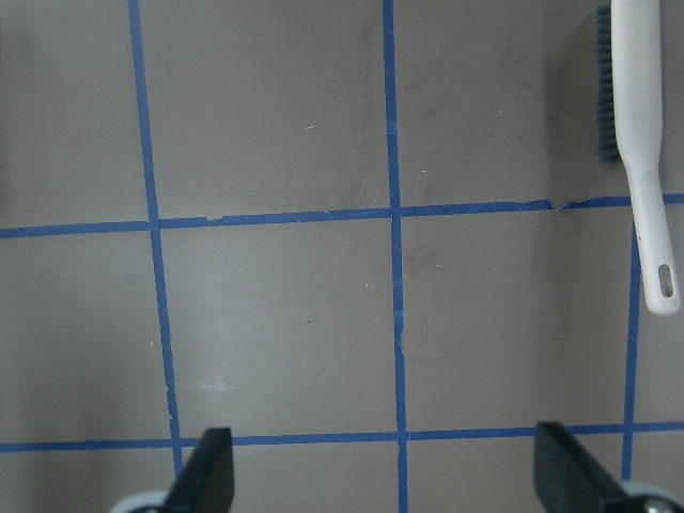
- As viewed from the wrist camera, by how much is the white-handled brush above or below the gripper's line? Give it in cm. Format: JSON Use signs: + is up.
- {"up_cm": 16.8}
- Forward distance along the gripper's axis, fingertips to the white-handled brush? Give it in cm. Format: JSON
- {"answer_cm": 28.0}
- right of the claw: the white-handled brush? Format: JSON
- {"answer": true}
